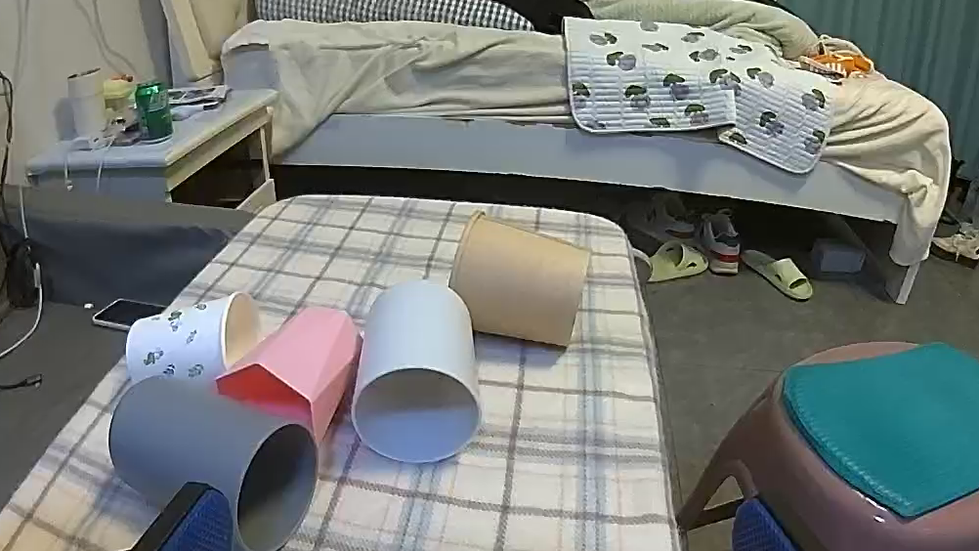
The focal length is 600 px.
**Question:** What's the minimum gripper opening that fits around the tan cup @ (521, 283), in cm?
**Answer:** Just about 8.7 centimeters.

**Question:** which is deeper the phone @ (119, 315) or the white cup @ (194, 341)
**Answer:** The phone, it's more distant.

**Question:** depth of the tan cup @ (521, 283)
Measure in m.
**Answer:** 0.399 meters, roughly.

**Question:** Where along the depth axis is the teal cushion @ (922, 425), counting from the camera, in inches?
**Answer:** The depth is 16.7 inches.

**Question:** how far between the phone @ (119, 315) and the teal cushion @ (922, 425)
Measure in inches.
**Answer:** Somewhere around 39.3 inches.

